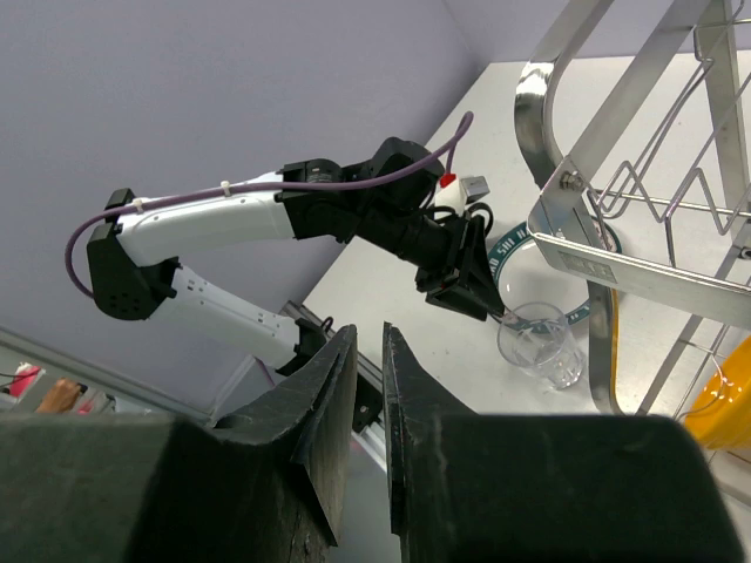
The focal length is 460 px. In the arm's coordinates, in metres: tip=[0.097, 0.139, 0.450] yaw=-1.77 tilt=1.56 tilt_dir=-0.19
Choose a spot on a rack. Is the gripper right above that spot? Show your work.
Rack: at (569, 205)
Spot straight below the gripper: (657, 544)
Offset right in the image ≈ 0.060 m (measured in the arm's xy plane; from this camera angle, the point appears left of the landing spot)
Offset up in the image ≈ 0.120 m
Image right, in the arm's axes = (cos(yaw), sin(yaw)) = (cos(-1.77), sin(-1.77)) = (-0.198, -0.980)
Image up, in the arm's axes = (-sin(yaw), cos(yaw)) = (0.980, -0.198)
Move = offset right * image right + offset up * image up = 0.060 * (-0.198, -0.980) + 0.120 * (0.980, -0.198) = (0.106, -0.083) m
Goal = tip + move = (0.097, 0.139) + (0.106, -0.083) = (0.203, 0.056) m
Distance to move = sqrt(0.106^2 + (-0.083)^2) = 0.135 m
Lined up (within 0.02 m)? 0.135 >= 0.02, so no
